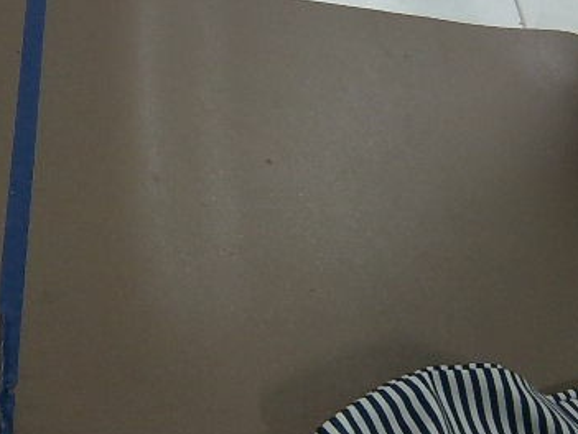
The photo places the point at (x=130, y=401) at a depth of thirteen inches.
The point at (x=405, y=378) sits fourteen inches from the camera.
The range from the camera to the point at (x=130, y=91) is fifteen inches.
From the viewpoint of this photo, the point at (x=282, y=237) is fifteen inches away.
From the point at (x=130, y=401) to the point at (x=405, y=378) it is five inches.
